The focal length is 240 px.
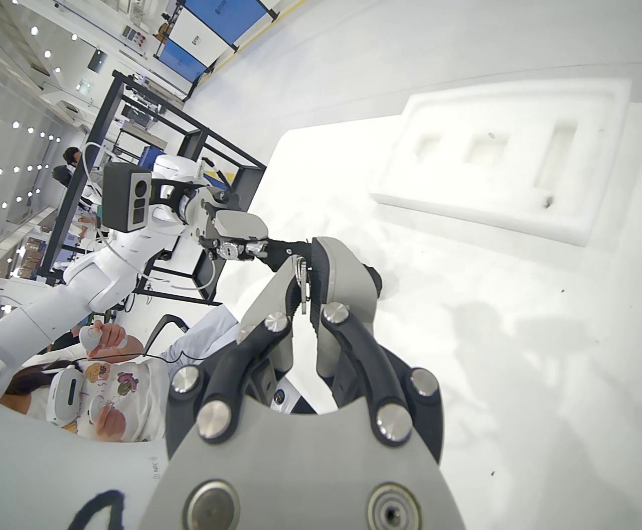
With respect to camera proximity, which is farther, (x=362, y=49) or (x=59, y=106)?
(x=59, y=106)

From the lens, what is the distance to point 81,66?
14.413ft

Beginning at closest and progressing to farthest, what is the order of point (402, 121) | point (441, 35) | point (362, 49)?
point (402, 121) < point (441, 35) < point (362, 49)

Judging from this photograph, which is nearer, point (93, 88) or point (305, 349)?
point (305, 349)

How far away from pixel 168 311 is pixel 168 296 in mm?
1875

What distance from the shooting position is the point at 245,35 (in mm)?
3631

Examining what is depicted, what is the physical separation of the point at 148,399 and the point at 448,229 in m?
1.00

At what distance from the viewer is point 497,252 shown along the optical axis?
0.32m

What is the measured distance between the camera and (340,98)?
1.60 m

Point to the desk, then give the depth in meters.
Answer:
[500,352], 0.283 meters

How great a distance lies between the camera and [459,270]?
1.121ft

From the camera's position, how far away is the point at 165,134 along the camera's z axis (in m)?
4.54

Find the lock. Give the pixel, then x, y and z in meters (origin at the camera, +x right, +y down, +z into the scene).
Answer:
[229,249], at (-0.094, -0.006, 0.272)

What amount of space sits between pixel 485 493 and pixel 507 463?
4.6 centimetres

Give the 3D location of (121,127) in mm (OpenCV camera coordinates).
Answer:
(-3249, -2154, 3896)

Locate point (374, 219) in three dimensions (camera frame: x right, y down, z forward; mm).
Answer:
(121, -69, 469)

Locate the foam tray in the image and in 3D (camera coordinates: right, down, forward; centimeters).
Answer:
(500,200), at (24.8, -7.1, 30.0)

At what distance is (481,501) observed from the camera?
0.25 m

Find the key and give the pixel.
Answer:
(303,272)

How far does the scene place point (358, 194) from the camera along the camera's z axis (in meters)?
0.51

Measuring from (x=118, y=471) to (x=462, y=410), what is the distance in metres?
0.48
